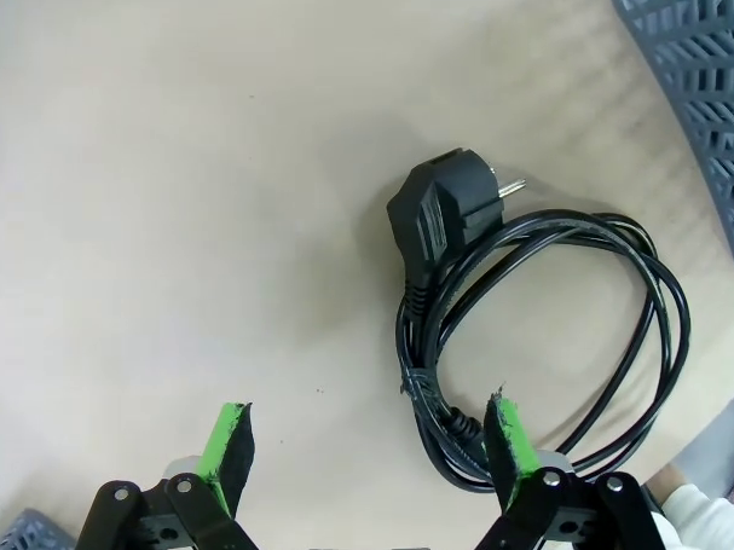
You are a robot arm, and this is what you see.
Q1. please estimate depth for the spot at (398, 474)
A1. 22.5 cm from the camera.

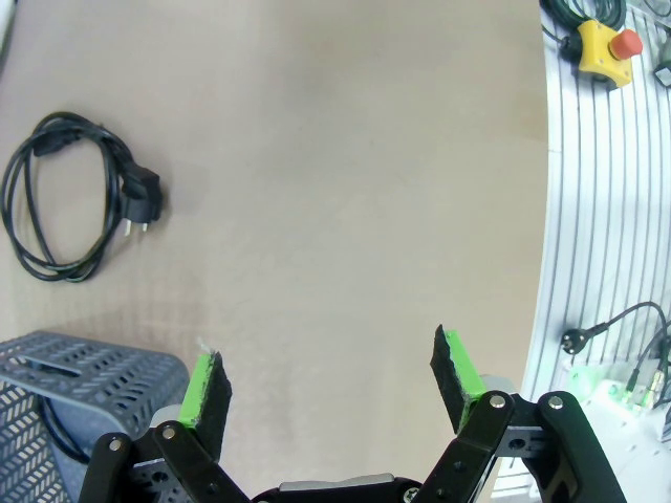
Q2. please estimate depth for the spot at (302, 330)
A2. 30.8 cm from the camera.

